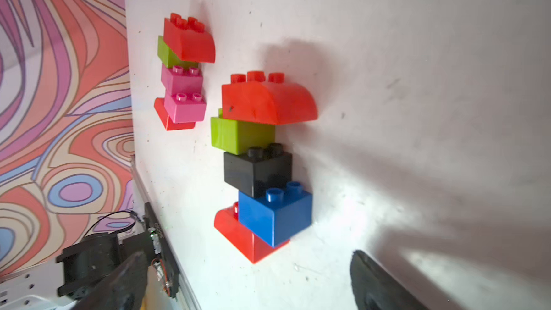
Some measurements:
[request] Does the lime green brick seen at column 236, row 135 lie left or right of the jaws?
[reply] left
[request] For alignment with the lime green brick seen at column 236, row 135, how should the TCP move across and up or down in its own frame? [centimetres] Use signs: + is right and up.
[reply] -1.0, +3.3
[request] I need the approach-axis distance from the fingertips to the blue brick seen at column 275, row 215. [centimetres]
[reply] 2.2
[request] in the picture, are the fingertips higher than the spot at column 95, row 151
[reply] no
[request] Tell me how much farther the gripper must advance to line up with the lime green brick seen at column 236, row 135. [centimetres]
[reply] 5.5
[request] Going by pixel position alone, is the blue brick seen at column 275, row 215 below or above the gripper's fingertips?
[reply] above
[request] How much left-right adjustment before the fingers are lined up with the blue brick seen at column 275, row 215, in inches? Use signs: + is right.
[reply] +0.5
